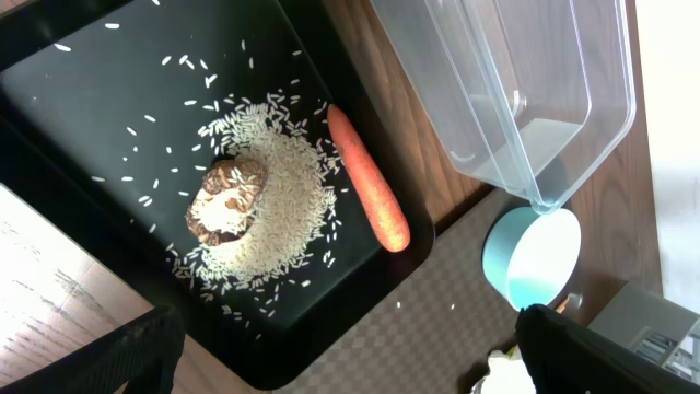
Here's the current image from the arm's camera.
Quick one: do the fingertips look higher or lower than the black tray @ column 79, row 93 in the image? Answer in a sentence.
The fingertips are lower in the image.
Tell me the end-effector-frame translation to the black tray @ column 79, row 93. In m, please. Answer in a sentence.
You'd move 0.153 m to the left, 0.038 m up and 0.132 m forward.
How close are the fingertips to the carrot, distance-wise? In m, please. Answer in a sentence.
That's about 0.195 m.
